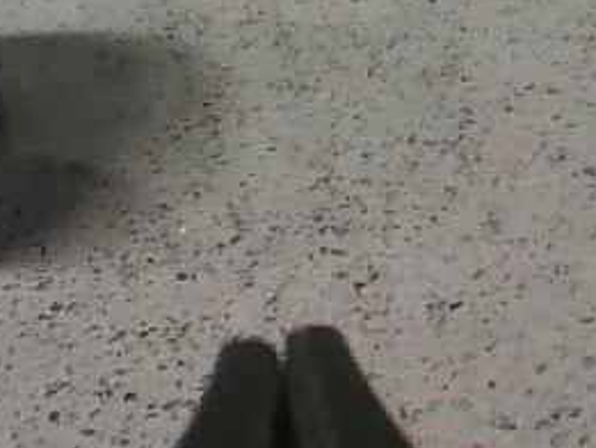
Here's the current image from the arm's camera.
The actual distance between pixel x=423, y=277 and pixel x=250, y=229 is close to 48 millimeters.
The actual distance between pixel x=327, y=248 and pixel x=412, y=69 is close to 67 millimeters.
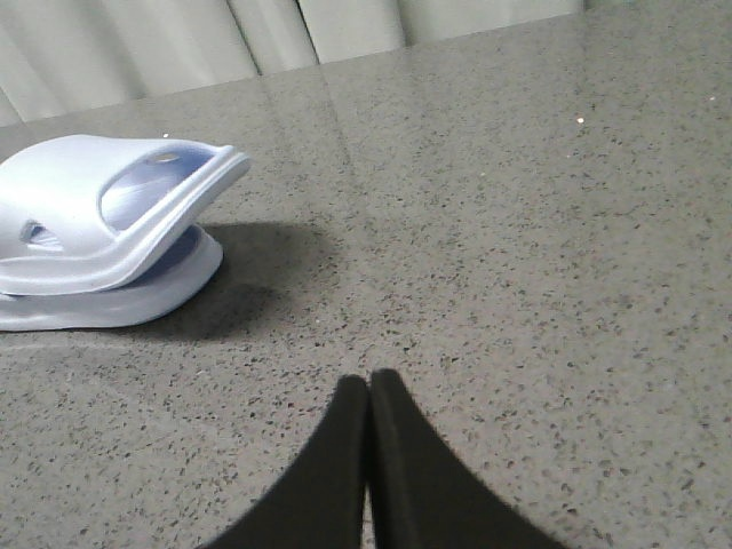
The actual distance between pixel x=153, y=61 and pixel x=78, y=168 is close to 454 millimeters.
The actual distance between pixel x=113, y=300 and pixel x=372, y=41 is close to 394 millimeters.
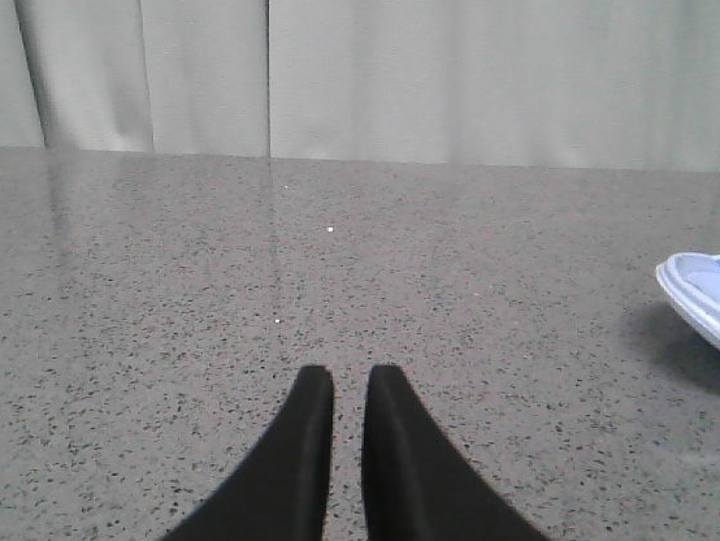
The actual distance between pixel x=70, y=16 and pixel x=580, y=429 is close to 581 millimeters.
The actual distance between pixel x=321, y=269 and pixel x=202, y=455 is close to 172 millimeters.
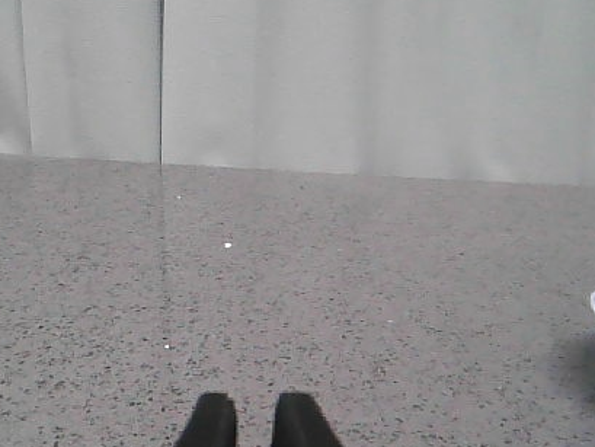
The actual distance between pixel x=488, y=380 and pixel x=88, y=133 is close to 442 millimeters.
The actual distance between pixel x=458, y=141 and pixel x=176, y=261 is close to 309 millimeters.
